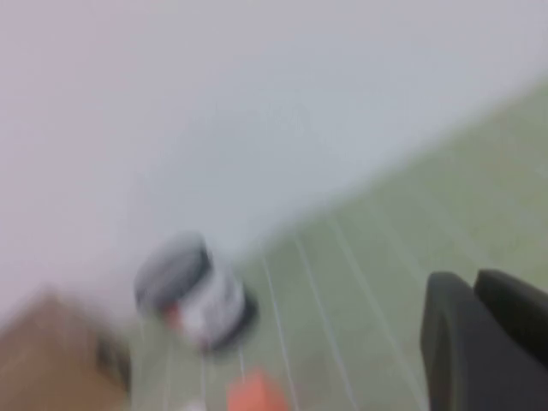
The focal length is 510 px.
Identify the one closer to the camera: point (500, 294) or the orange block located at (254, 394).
point (500, 294)
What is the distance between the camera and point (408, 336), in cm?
39.2 centimeters
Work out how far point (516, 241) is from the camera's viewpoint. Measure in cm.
40.2 centimeters
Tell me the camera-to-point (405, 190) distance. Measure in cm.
50.6 centimeters
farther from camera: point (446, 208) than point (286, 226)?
no
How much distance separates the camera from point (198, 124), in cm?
57.8 centimeters
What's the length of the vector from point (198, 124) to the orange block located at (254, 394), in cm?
30.4 centimeters
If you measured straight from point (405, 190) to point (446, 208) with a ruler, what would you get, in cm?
5.3 centimeters
